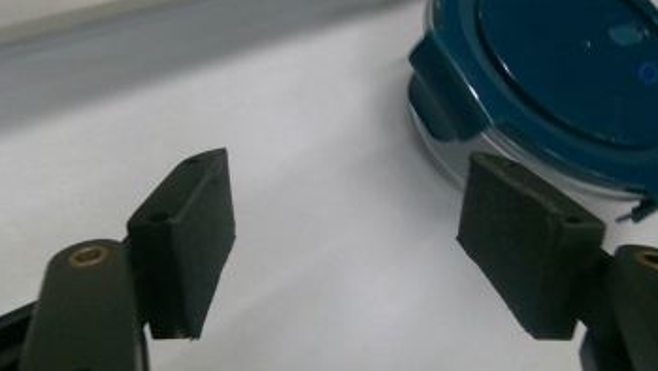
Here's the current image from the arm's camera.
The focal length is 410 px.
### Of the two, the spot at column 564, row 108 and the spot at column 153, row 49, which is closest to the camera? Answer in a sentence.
Looking at the spot at column 564, row 108 and the spot at column 153, row 49, the camera sits closer to the spot at column 564, row 108.

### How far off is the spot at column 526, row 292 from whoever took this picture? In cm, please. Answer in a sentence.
Along the camera's viewing axis, the spot at column 526, row 292 is 8.4 centimetres out.

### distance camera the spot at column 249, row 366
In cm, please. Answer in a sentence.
The camera's distance to the spot at column 249, row 366 comes out to 15.8 centimetres.

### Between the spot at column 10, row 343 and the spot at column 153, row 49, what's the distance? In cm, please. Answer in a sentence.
The distance of the spot at column 10, row 343 from the spot at column 153, row 49 is about 18.3 centimetres.

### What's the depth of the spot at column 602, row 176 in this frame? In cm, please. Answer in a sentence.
The distance between the lens and the spot at column 602, row 176 is 15.8 centimetres.

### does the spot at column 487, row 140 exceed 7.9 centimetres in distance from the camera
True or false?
True.

